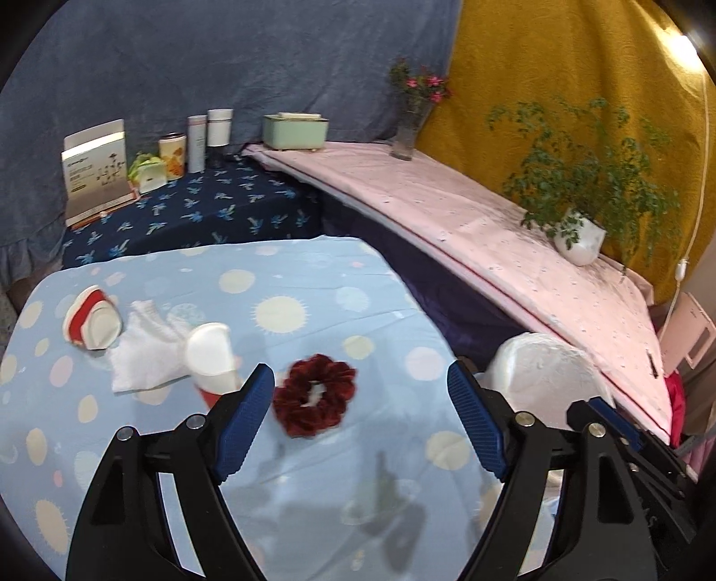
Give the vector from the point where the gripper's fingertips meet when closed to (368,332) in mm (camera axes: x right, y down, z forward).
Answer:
(12, 16, 193)

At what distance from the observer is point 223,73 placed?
1.867 feet

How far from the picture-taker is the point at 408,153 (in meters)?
1.010

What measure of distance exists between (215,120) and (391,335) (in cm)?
82.6

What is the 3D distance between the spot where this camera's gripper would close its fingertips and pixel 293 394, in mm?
118

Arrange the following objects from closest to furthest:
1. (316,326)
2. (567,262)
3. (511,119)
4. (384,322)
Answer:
(316,326)
(384,322)
(567,262)
(511,119)

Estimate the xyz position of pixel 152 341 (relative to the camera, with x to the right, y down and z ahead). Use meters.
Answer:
(-0.218, 0.055, 0.228)

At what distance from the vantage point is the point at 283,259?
0.398 metres

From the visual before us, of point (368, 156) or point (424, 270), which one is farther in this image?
point (368, 156)

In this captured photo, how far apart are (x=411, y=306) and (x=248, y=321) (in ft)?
0.712

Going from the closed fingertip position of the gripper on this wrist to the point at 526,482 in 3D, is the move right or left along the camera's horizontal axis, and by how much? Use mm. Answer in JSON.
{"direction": "right", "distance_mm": 41}

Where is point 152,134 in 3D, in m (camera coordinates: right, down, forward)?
(-0.616, -0.465, 0.547)

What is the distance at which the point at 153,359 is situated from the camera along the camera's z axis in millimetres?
212

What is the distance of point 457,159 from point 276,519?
4.097 feet

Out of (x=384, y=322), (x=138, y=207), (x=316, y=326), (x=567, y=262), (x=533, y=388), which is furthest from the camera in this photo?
(x=567, y=262)

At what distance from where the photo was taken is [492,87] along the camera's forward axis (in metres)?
0.723

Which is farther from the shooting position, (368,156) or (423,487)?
(368,156)

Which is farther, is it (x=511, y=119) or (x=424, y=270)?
(x=511, y=119)

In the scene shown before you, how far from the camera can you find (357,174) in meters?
0.714

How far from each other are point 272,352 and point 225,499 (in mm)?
160

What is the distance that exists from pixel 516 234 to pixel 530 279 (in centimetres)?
24.2

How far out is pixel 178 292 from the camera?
0.990 ft

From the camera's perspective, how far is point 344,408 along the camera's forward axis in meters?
0.228

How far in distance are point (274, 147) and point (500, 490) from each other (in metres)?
0.936

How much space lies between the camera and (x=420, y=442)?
22.6 cm

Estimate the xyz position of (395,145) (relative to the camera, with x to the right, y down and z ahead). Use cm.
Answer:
(15.2, -59.0, 100.8)

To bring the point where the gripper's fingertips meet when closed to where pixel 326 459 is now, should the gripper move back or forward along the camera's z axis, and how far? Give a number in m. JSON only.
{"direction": "forward", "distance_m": 0.069}
